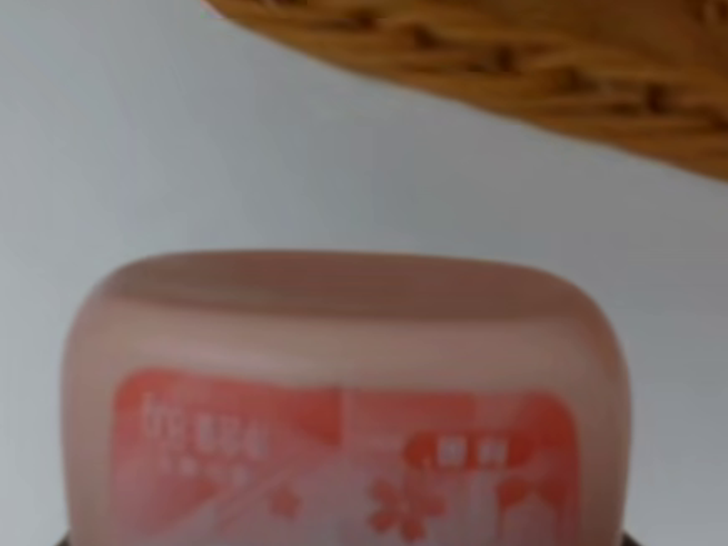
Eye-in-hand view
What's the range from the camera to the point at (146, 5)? 25.9 cm
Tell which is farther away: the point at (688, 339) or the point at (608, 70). the point at (688, 339)
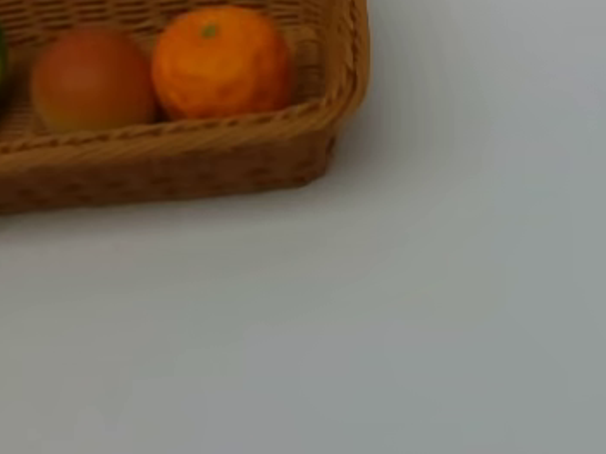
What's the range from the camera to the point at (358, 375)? 47.0 cm
